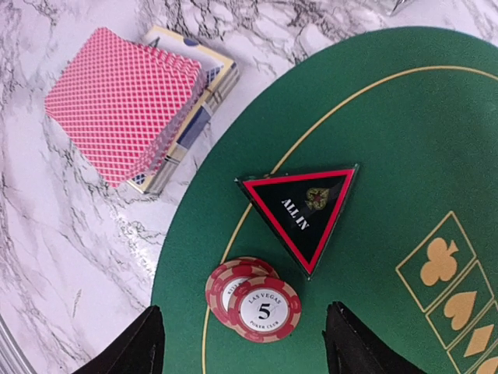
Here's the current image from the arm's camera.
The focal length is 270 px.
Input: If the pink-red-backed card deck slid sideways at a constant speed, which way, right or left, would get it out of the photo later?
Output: Right
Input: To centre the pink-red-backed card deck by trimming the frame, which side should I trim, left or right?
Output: Right
